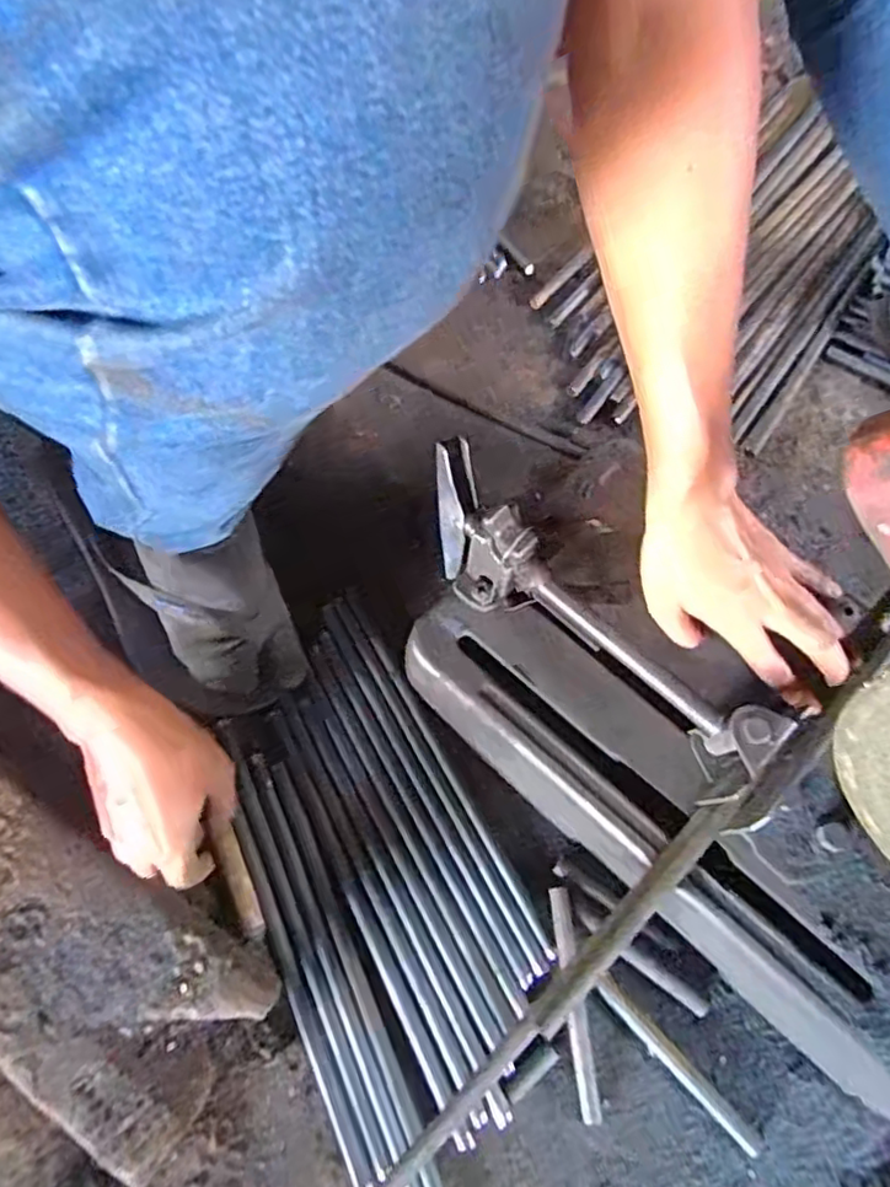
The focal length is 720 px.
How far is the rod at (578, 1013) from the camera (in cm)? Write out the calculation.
Edge pixels: (558, 886), (592, 1125)
Actual span ≈ 16.0 cm
Span in pixels = √((592 - 558)² + (1125 - 886)²) = 241 px
Depth = focal length · actual span / span in pixels = 720 · 16.0 / 241 = 47.8 cm
